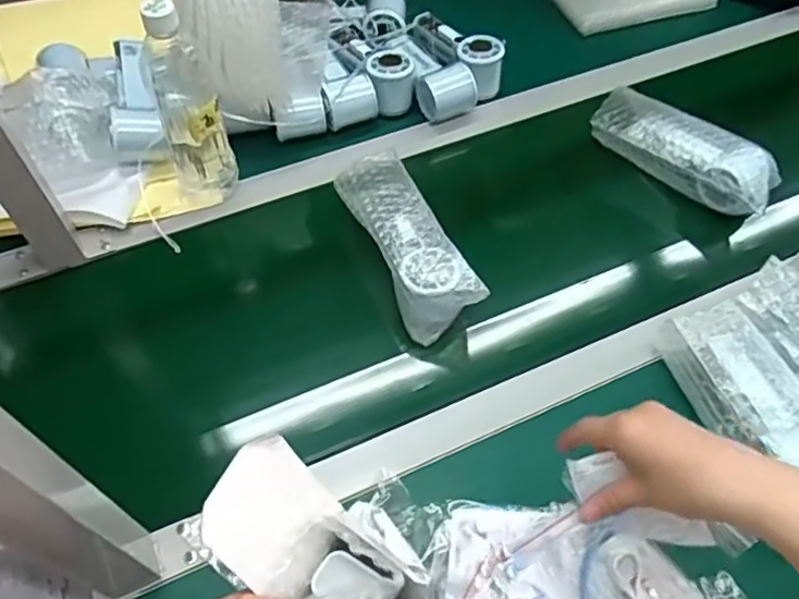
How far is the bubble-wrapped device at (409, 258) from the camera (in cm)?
65.9
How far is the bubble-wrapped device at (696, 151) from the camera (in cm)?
74.3
